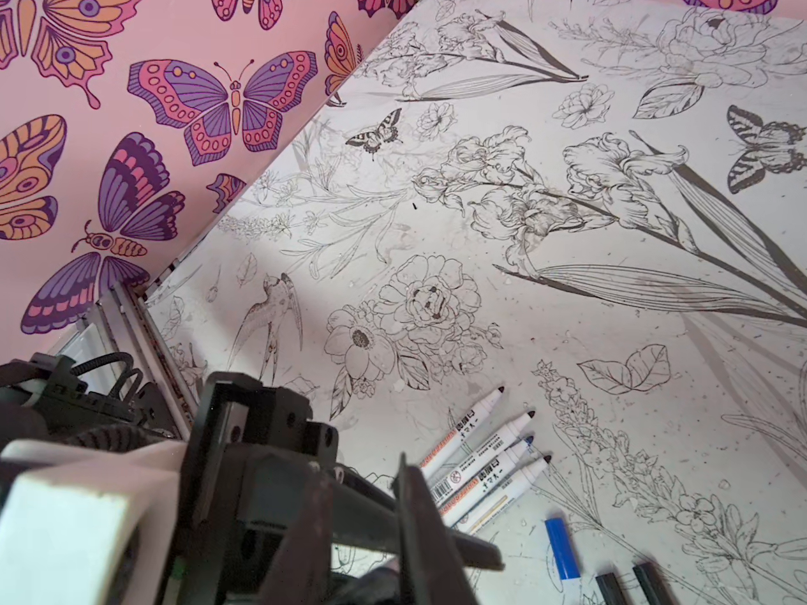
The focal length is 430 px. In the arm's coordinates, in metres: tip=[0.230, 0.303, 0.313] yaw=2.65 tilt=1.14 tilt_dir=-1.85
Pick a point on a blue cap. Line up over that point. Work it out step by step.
Blue cap: pixel (559, 536)
Where the gripper would land: (524, 555)
Offset right in the image ~ 0.027 m
Offset up in the image ~ 0.010 m
Image right, in the arm's axes = (cos(yaw), sin(yaw)) = (cos(2.65), sin(2.65)) = (-0.882, 0.472)
Image up, in the arm's axes = (-sin(yaw), cos(yaw)) = (-0.472, -0.882)
Move = offset right * image right + offset up * image up = 0.027 * (-0.882, 0.472) + 0.010 * (-0.472, -0.882) = (-0.029, 0.004) m
New position = tip + move = (0.230, 0.303) + (-0.029, 0.004) = (0.201, 0.307) m
Distance to move = sqrt((-0.029)**2 + 0.004**2) = 0.029 m
Lined up before moving (within 0.02 m)? 0.029 >= 0.02, so no
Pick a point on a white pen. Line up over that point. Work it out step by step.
White pen: pixel (482, 408)
Where the gripper would land: (524, 555)
Offset right in the image ~ -0.013 m
Offset up in the image ~ 0.098 m
Image right, in the arm's axes = (cos(yaw), sin(yaw)) = (cos(2.65), sin(2.65)) = (-0.882, 0.472)
Image up, in the arm's axes = (-sin(yaw), cos(yaw)) = (-0.472, -0.882)
Move = offset right * image right + offset up * image up = -0.013 * (-0.882, 0.472) + 0.098 * (-0.472, -0.882) = (-0.035, -0.093) m
New position = tip + move = (0.230, 0.303) + (-0.035, -0.093) = (0.195, 0.210) m
Distance to move = sqrt((-0.035)**2 + (-0.093)**2) = 0.099 m
Lined up before moving (within 0.02 m)? 0.099 >= 0.02, so no
